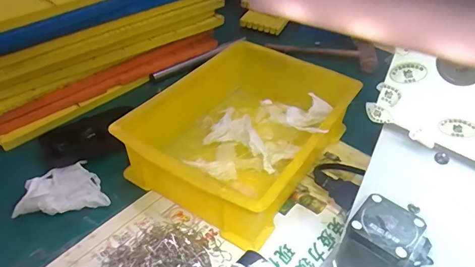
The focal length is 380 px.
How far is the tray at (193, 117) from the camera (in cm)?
43.0
